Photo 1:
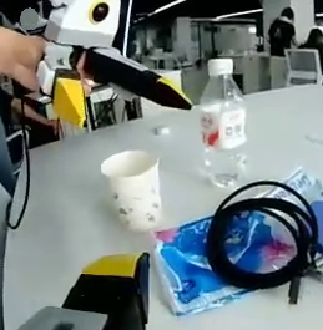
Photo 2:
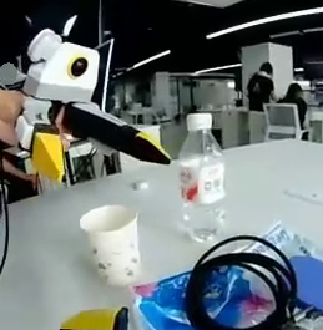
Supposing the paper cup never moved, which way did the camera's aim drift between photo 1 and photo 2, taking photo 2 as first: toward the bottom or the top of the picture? the bottom
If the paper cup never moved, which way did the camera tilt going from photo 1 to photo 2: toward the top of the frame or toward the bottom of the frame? toward the top of the frame
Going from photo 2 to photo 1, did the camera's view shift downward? yes
